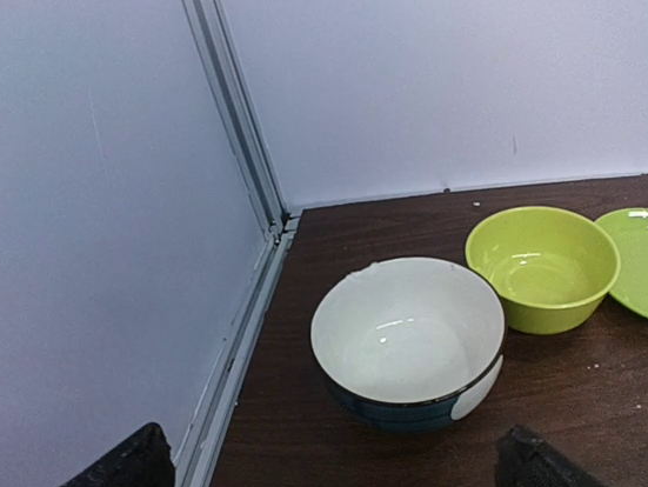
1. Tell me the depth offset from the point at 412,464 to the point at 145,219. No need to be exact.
about 87 mm
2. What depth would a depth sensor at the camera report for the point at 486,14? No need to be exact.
about 348 mm
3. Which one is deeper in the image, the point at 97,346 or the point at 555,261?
the point at 555,261
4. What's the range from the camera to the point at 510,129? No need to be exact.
about 415 mm
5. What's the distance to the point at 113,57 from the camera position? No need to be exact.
about 260 mm
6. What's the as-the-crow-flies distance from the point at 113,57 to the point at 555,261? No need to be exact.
about 391 mm
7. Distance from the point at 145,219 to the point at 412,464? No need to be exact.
about 258 mm
